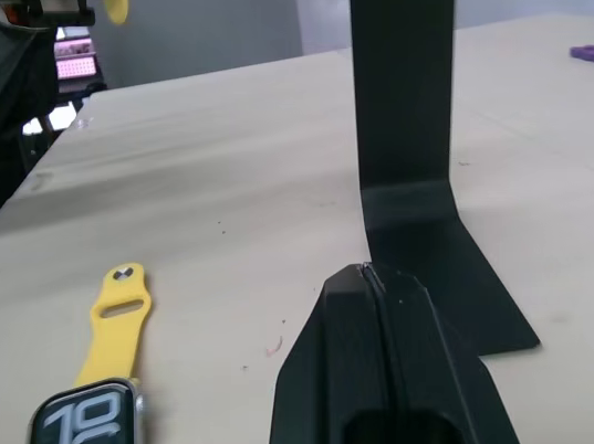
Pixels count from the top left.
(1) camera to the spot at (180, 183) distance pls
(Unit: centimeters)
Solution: 34.8 cm
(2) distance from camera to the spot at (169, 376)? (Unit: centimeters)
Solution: 17.8 cm
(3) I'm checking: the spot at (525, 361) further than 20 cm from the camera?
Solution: No
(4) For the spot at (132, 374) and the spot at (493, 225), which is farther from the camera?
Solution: The spot at (493, 225)
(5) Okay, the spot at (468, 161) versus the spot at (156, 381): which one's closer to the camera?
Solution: The spot at (156, 381)
